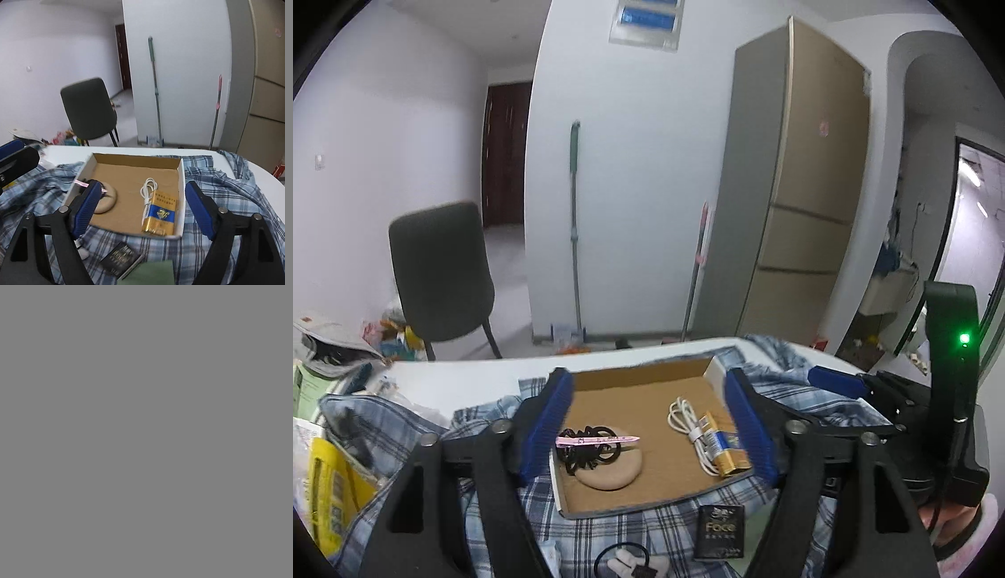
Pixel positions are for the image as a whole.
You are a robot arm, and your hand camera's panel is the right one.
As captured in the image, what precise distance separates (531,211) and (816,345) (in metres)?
1.71

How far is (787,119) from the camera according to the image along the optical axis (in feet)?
2.33

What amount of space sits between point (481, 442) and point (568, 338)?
5.055ft

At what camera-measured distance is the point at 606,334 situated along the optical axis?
1599mm

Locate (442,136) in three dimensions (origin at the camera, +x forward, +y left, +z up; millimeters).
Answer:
(1795, 2101, 1658)

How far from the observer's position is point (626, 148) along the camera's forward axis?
1121 mm

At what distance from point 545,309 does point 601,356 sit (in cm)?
111.2

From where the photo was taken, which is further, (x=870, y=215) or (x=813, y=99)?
(x=870, y=215)

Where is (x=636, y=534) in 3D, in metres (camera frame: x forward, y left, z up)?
(0.198, 0.012, -0.233)

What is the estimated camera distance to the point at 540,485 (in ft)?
0.76

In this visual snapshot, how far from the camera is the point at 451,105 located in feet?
5.77

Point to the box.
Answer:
(640, 391)

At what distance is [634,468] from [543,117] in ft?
4.29

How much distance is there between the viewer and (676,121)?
1091 mm

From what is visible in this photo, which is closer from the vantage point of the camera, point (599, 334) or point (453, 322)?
point (453, 322)

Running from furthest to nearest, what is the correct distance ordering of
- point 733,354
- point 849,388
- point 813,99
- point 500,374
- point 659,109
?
point 659,109
point 813,99
point 733,354
point 500,374
point 849,388

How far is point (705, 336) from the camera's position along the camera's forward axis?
4.991 ft

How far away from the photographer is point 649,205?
1282mm

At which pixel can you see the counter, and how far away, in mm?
(471,378), 345 mm
